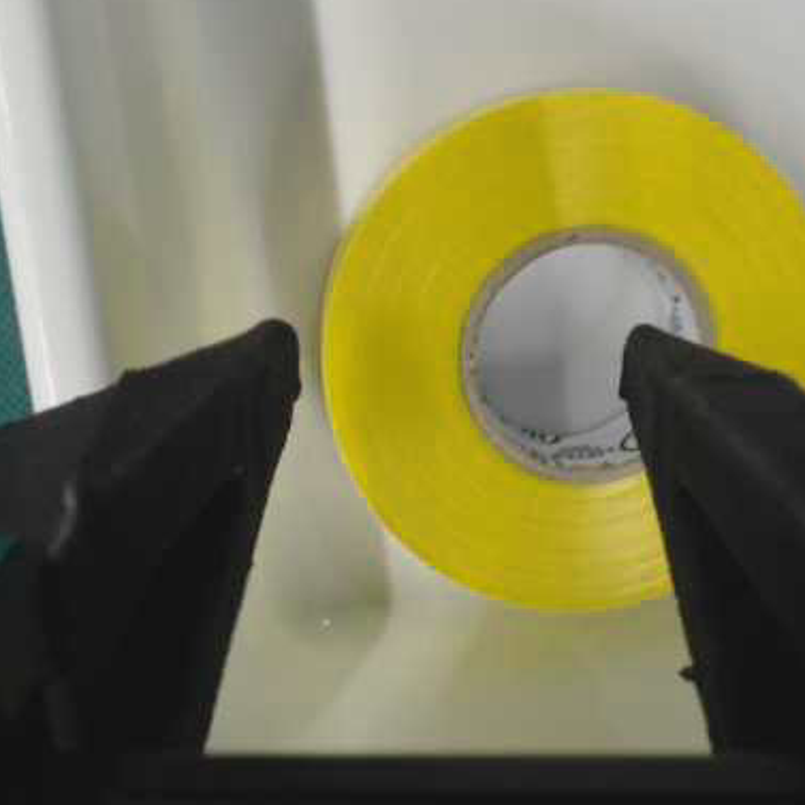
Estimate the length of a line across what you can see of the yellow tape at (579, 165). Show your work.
Actual size ≈ 7.4 cm
Opposite edges: (398, 539), (737, 134)
Apparent size = √((737 − 398)² + (539 − 134)²) = 528 px
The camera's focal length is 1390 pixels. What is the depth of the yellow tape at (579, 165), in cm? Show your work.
Distance = focal length × actual size / apparent size = 1390 × 7.4 / 528 = 19.5 cm
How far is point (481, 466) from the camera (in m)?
0.195
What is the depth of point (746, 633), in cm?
12.3
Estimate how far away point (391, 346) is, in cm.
19.1
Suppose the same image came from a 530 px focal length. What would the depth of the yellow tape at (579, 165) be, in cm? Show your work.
Distance = focal length × actual size / apparent size = 530 × 7.4 / 528 = 7.4 cm
